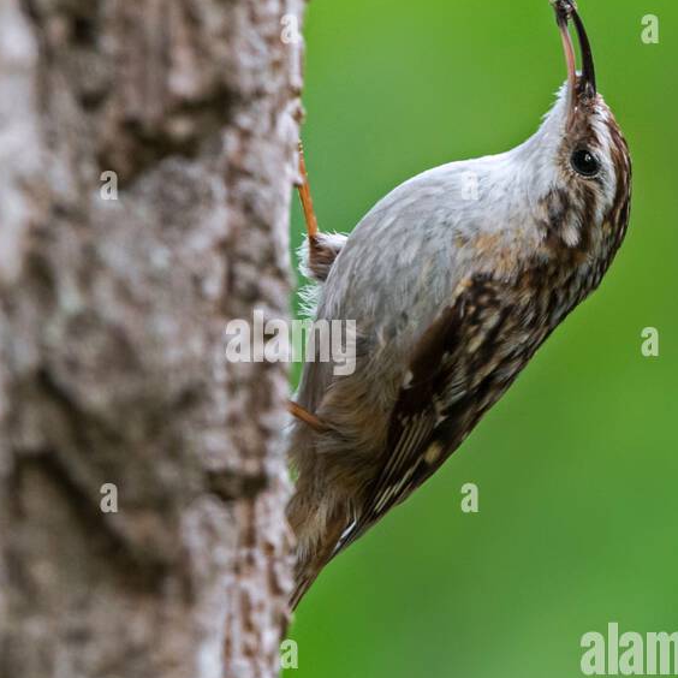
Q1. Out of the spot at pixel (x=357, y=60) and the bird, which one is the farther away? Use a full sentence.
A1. Looking at the spot at pixel (x=357, y=60) and the bird, the one further back is the spot at pixel (x=357, y=60).

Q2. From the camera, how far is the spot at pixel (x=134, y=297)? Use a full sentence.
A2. The spot at pixel (x=134, y=297) sits 237mm from the camera.

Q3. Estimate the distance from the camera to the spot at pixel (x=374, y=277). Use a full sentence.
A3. The depth of the spot at pixel (x=374, y=277) is 400mm.

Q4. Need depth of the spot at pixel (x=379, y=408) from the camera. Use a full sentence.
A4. Seen from the camera, the spot at pixel (x=379, y=408) lies at a depth of 405mm.

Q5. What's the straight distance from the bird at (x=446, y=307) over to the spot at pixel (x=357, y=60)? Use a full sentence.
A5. distance from the bird at (x=446, y=307) to the spot at pixel (x=357, y=60) is roughly 83mm

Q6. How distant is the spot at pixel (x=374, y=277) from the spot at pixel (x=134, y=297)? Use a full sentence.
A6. The 3D distance between the spot at pixel (x=134, y=297) and the spot at pixel (x=374, y=277) comes to 166mm.

